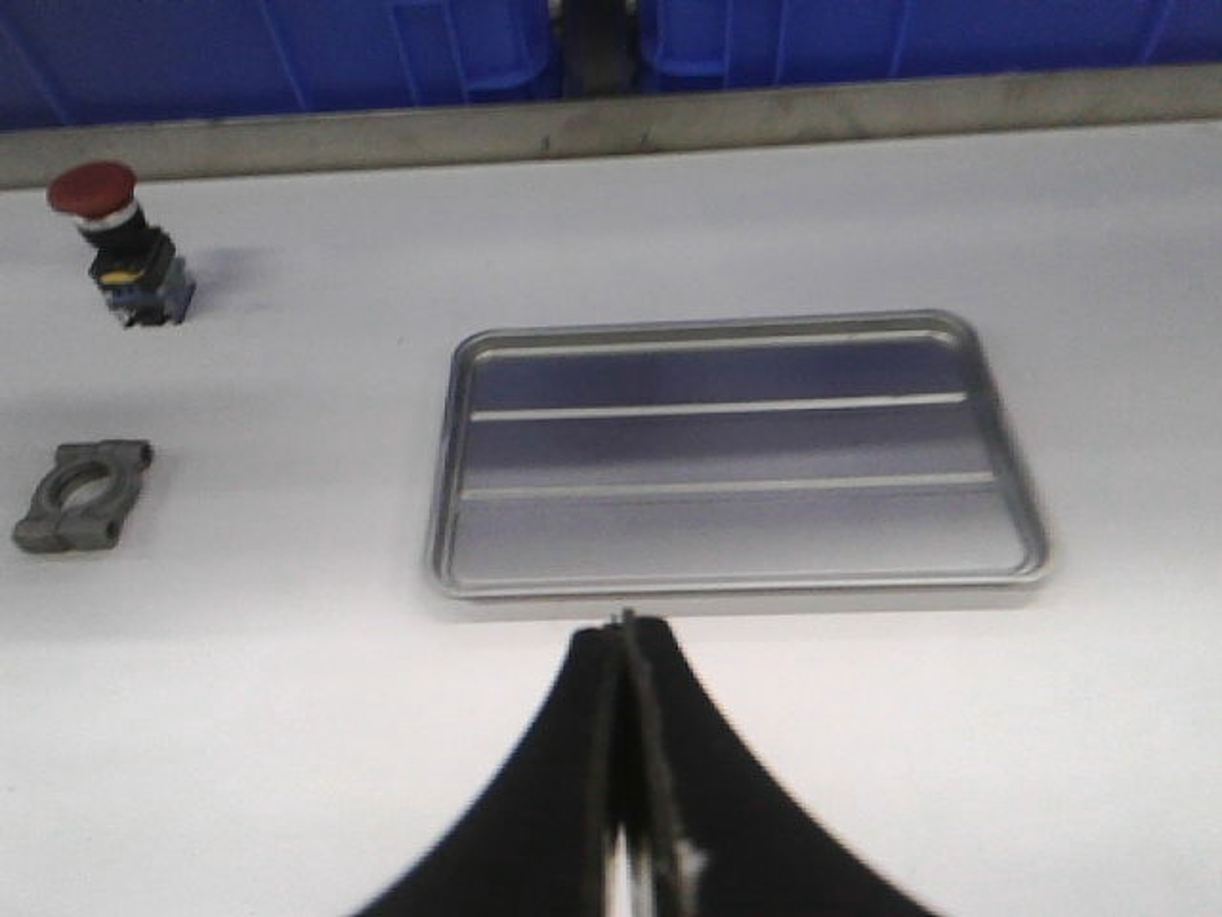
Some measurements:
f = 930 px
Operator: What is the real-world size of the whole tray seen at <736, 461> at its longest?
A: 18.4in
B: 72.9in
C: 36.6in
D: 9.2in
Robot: D
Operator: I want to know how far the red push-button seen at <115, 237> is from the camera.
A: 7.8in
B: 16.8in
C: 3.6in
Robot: B
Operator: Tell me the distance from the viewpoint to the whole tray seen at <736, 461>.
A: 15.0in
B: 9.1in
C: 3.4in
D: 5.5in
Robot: A
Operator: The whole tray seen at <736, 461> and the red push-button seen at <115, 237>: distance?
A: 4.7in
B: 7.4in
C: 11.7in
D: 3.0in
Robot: C
